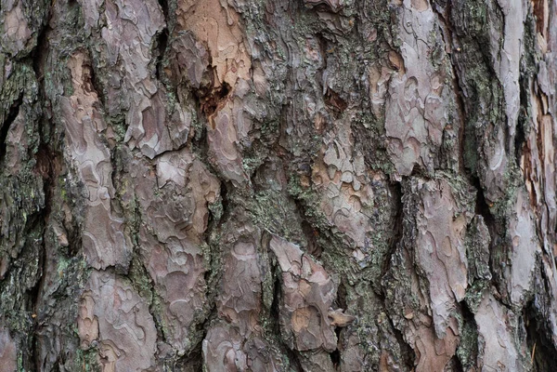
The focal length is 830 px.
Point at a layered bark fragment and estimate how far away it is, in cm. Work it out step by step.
Pixel: (94, 170)
Edge pixels: (73, 57), (109, 265)
Size in pixels = √((109 - 73)² + (265 - 57)²) = 211 px
True size ≈ 17.0 cm
Depth = focal length × true size / size in pixels = 830 × 17.0 / 211 = 66.9 cm
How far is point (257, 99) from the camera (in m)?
0.668
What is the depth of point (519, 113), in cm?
73.6
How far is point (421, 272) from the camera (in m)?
0.678
